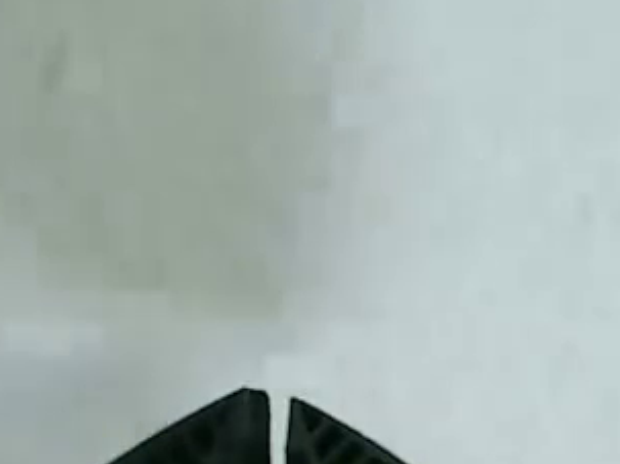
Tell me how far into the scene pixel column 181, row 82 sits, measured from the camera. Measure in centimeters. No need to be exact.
13 centimeters.
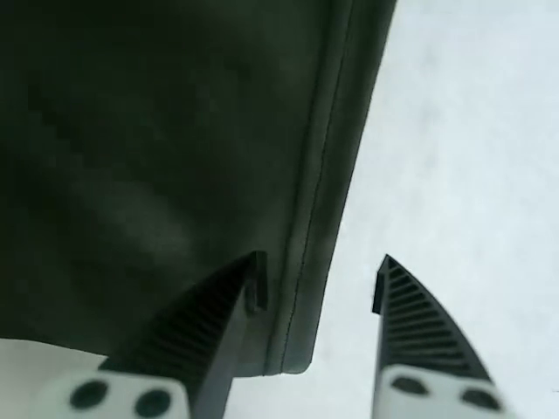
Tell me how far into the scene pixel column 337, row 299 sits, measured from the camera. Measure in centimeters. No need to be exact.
16 centimeters.
